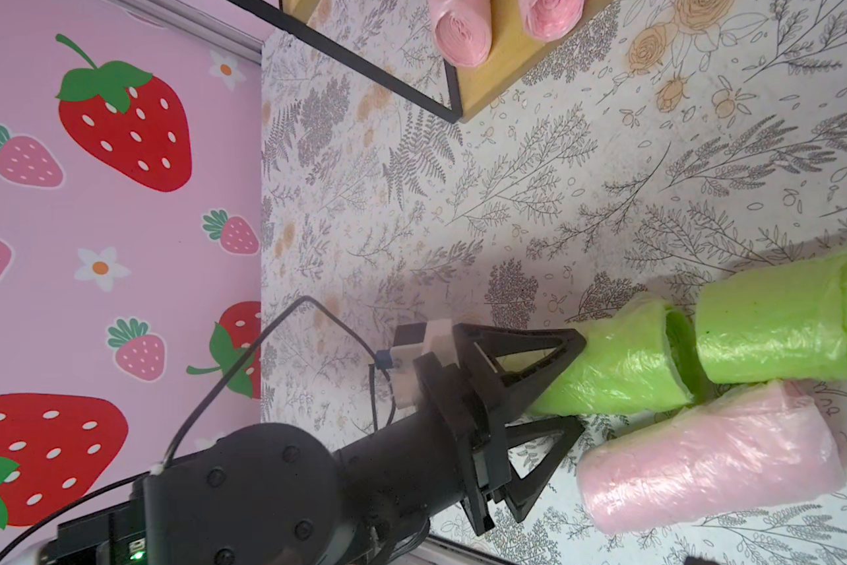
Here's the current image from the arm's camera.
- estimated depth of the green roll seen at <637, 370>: 10 in
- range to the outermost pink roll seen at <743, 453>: 9 in
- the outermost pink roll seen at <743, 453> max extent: 5 in
